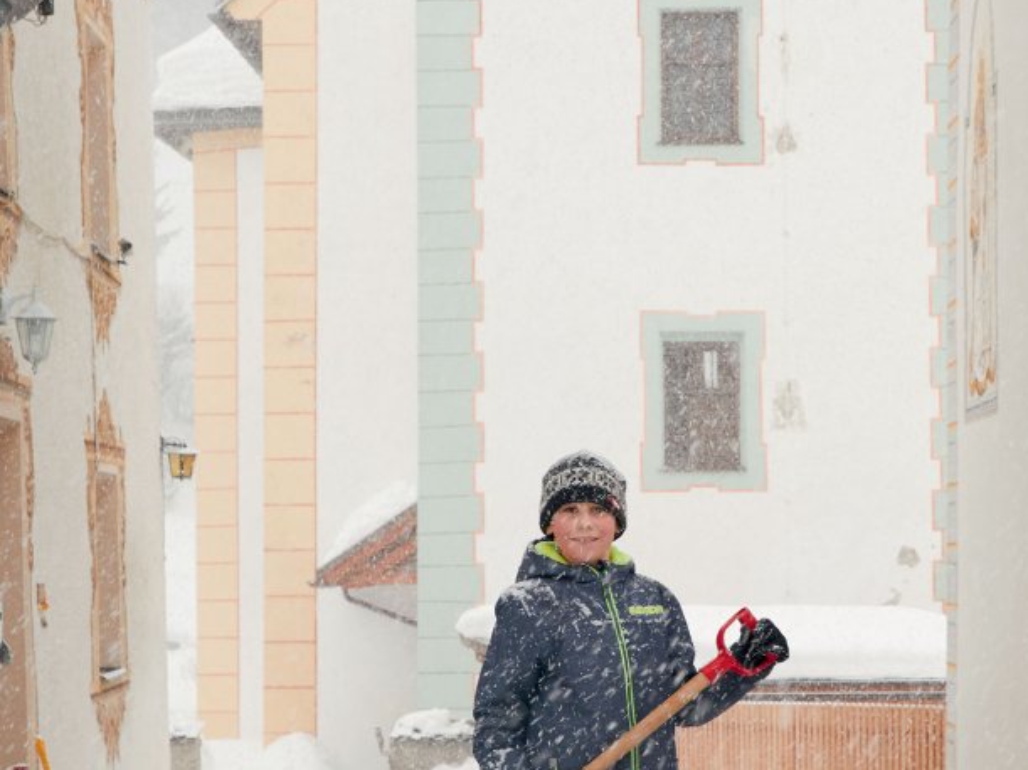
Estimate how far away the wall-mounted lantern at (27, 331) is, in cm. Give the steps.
Edges: (5, 291), (45, 361)
Physical size ≈ 38.5 cm
Size in pixels = √((45 − 5)² + (361 − 291)²) = 81 px
Focal length ≈ 2440 px
Depth = focal length × physical size / size in pixels = 2440 × 38.5 / 81 = 1159.8 cm
